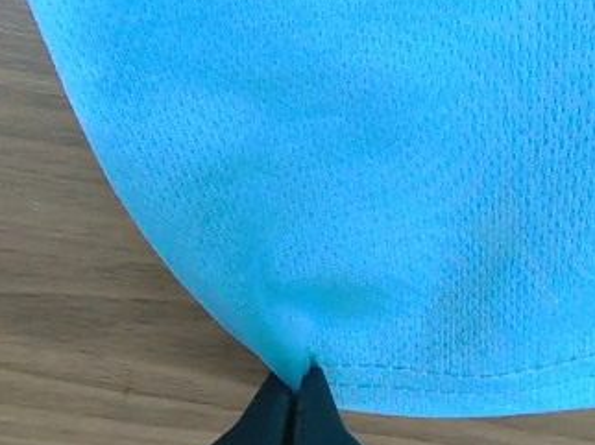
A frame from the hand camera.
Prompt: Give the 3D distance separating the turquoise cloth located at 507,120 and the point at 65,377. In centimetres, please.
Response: about 10.2 centimeters

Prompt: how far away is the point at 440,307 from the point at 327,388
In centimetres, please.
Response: about 2.5 centimeters

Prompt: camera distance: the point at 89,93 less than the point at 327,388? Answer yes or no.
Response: yes

